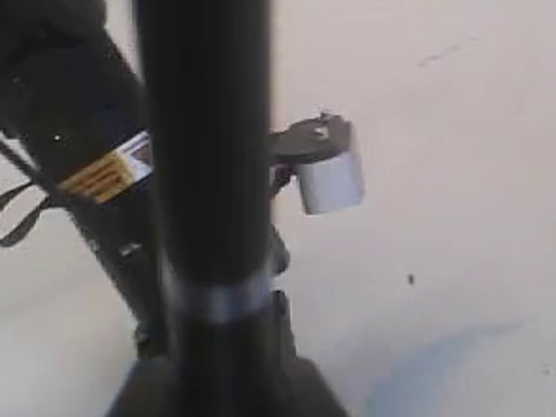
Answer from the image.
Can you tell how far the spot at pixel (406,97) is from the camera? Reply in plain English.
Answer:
The depth is 57.1 centimeters.
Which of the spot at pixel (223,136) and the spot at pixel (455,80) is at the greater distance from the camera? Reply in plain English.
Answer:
The more distant is the spot at pixel (455,80).
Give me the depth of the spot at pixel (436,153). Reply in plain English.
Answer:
About 53.9 centimeters from the camera.
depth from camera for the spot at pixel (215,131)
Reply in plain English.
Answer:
The spot at pixel (215,131) sits about 7.1 centimeters away.
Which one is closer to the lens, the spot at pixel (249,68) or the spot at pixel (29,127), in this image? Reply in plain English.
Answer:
The spot at pixel (249,68) is in front.
